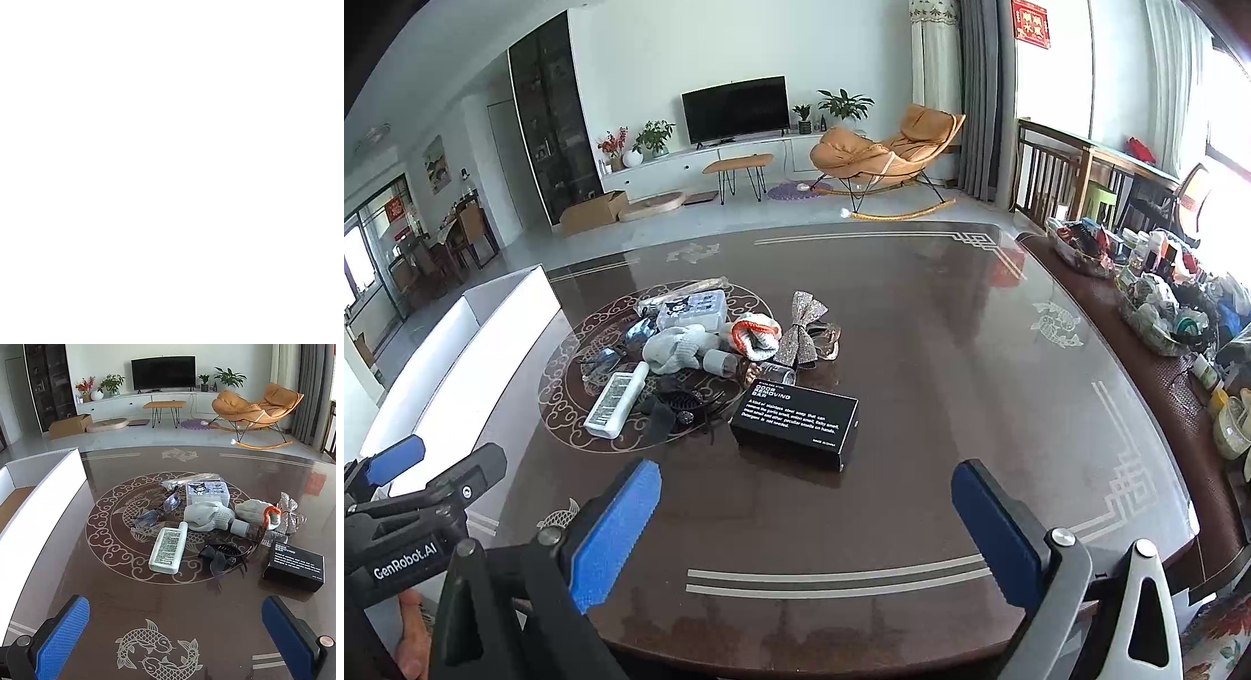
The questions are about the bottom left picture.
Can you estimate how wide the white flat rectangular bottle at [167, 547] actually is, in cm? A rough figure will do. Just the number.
5

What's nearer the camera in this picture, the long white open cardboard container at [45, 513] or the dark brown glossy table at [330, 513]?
long white open cardboard container

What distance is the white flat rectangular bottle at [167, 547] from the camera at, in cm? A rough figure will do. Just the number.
36

